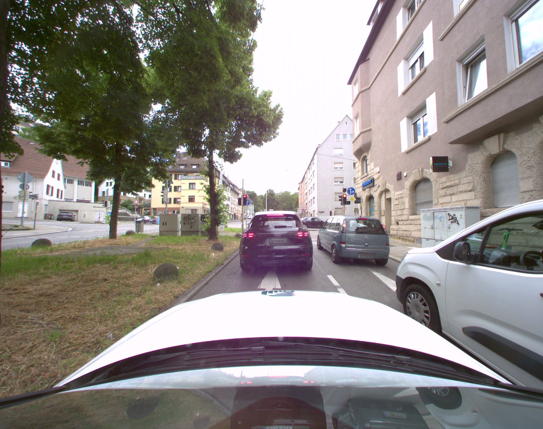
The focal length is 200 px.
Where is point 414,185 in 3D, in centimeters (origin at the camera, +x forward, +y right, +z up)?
(1046, 719, 142)

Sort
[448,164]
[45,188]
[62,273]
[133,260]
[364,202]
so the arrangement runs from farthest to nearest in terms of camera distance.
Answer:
[45,188] > [364,202] > [448,164] > [133,260] > [62,273]

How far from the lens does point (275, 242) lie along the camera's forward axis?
4.96 m

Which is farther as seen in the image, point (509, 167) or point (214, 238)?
point (214, 238)

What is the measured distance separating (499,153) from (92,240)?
55.9ft

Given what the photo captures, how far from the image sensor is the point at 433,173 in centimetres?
896

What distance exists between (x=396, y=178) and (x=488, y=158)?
5.15m

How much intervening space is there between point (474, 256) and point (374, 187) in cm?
1359

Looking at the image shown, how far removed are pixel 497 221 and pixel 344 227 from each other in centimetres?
459

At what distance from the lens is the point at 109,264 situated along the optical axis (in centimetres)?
480

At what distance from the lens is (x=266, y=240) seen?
502 centimetres

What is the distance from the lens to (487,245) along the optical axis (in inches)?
105

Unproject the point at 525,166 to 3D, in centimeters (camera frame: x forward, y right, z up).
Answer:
(559, 689, 127)

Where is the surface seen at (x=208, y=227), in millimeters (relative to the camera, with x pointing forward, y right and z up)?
(10212, -3367, -688)

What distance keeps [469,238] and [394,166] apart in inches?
456

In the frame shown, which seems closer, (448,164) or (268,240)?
(268,240)

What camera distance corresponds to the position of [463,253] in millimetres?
2072

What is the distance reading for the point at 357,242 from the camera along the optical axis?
20.3ft

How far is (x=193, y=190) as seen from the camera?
155 feet

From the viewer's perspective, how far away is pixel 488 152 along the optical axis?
6574 millimetres

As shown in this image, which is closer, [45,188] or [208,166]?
[208,166]

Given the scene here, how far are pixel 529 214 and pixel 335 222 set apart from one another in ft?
17.3

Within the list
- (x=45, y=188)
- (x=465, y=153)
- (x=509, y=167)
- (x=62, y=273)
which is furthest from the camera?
(x=45, y=188)
